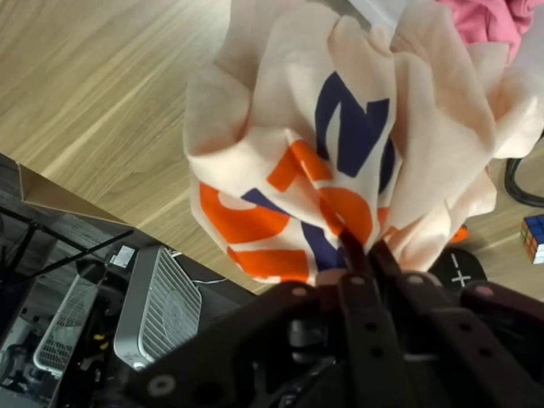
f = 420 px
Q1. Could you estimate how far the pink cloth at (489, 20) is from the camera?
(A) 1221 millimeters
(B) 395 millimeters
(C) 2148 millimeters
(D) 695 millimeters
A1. (B)

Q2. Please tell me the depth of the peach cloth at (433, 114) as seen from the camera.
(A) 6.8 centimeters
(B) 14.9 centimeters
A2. (B)

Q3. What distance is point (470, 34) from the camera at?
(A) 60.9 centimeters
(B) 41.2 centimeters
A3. (B)

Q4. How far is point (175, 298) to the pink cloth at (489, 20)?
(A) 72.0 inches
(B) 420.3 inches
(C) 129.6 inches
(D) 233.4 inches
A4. (A)

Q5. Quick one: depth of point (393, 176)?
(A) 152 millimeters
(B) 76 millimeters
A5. (A)

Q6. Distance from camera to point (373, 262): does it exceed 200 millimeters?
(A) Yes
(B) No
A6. (B)

